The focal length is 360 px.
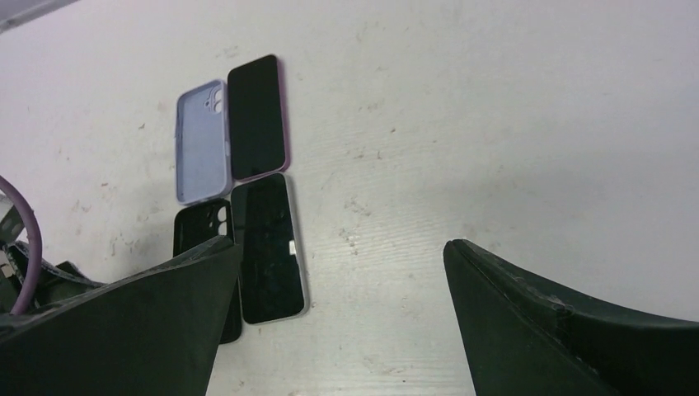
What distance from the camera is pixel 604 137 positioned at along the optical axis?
0.953ft

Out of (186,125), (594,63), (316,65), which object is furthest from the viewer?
(186,125)

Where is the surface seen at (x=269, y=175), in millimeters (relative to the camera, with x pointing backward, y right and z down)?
(-388, -84, -24)

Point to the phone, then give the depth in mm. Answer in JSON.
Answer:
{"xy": [268, 247], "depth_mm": 362}

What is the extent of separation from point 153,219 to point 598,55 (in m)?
0.495

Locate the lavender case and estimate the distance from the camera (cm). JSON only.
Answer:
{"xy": [200, 140], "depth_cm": 43.7}

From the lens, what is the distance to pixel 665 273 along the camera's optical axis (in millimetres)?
256

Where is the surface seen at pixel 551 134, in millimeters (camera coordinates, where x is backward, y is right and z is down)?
(-305, 176, -54)

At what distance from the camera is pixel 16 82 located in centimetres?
61.5

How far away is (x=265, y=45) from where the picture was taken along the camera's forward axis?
441mm

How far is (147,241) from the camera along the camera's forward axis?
0.428 meters

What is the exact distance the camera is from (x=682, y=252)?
0.255m

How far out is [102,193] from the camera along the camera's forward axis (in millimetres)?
476

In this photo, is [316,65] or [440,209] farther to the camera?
[316,65]

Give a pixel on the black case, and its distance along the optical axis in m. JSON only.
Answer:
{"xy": [202, 227], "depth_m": 0.403}

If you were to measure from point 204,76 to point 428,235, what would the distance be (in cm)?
35.2

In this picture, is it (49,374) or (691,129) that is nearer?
(49,374)

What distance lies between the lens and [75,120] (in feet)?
1.753

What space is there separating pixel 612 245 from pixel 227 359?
0.357m

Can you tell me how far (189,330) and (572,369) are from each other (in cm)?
9.6
